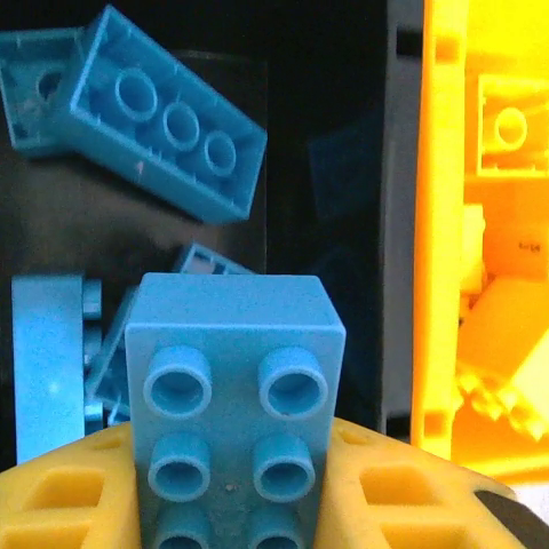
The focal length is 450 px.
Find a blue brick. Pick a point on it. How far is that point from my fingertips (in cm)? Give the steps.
Where the fingertips would meet: at (228, 445), depth ≈ 9.3 cm
Blue brick: at (235, 357), depth ≈ 6.4 cm
Forward = object depth - fingertip depth = 6.4 - 9.3 = -2.9 cm
Right of the fingertips ≈ 0.1 cm
Down from the fingertips ≈ -2.4 cm
Distance = sqrt(forward^2 + right^2 + down^2) = sqrt((-2.9)^2 + 0.1^2 + (-2.4)^2) = 3.8 cm
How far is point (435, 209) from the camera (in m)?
0.105
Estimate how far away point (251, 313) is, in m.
0.066
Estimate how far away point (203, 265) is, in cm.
15.0
